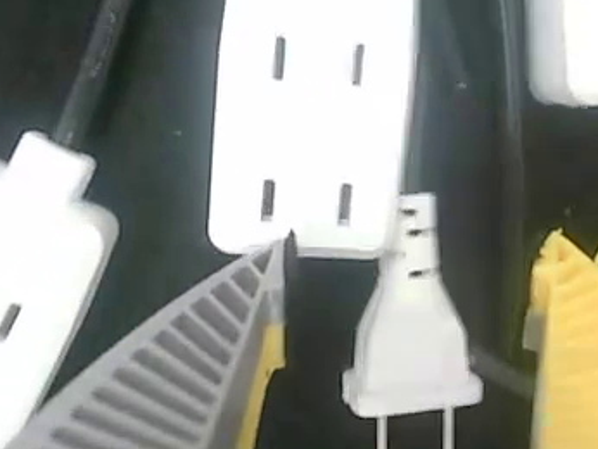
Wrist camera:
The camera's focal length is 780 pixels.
please estimate depth for point x=464, y=158
(in centimetres)
Answer:
Approximately 13.6 centimeters.
farther from camera: point x=120, y=266 or the double socket seen at x=311, y=106?
Answer:
Point x=120, y=266 is farther.
Tell me the distance from the viewpoint to point x=133, y=372. (in centimetres)
Answer:
Somewhere near 9.9 centimeters.
